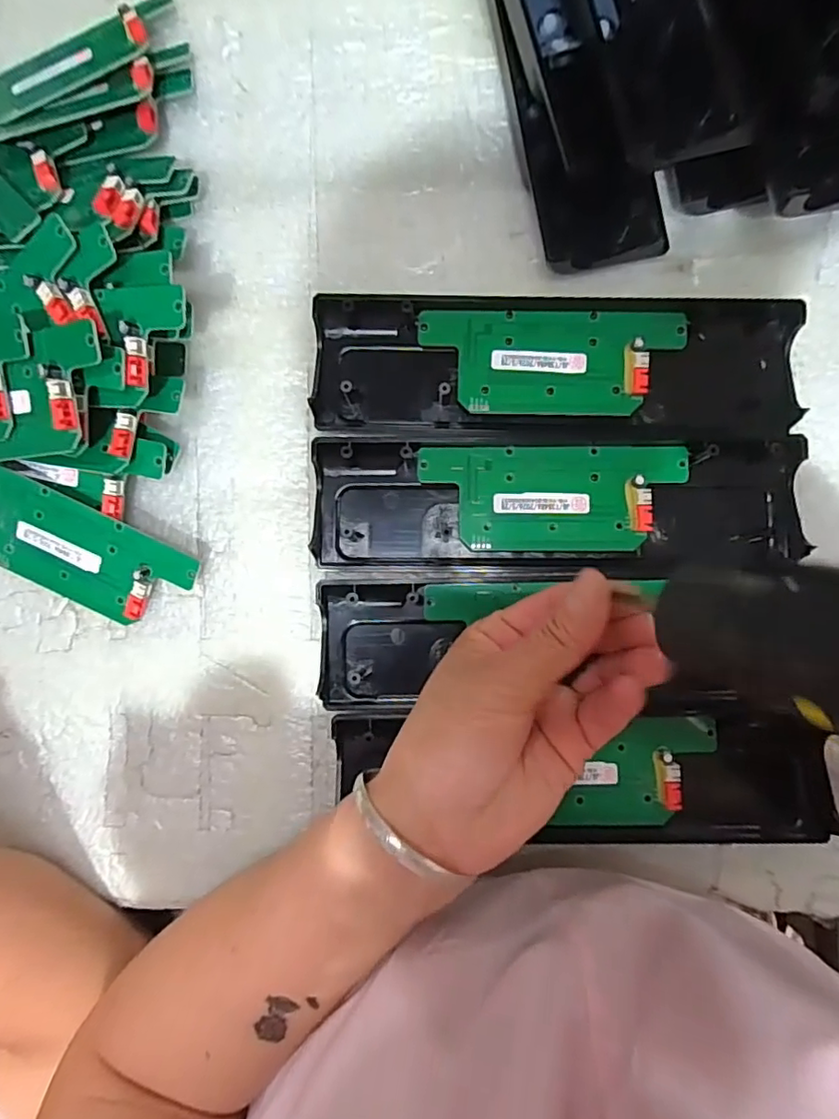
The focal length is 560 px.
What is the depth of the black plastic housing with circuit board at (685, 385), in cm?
29.6
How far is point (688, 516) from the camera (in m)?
0.286
